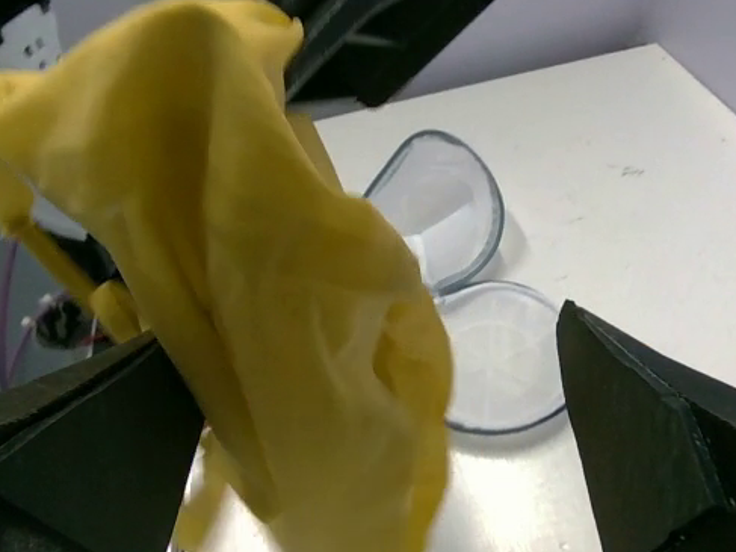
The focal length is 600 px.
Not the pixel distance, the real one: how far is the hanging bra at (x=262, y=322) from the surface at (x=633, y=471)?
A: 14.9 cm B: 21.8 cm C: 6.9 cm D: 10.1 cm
C
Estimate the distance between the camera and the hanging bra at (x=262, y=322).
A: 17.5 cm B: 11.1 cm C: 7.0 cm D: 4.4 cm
B
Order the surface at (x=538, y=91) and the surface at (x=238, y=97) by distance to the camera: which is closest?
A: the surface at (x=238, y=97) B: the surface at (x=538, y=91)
A
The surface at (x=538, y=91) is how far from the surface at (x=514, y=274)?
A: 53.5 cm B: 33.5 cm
B
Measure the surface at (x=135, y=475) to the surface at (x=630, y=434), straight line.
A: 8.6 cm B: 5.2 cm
A
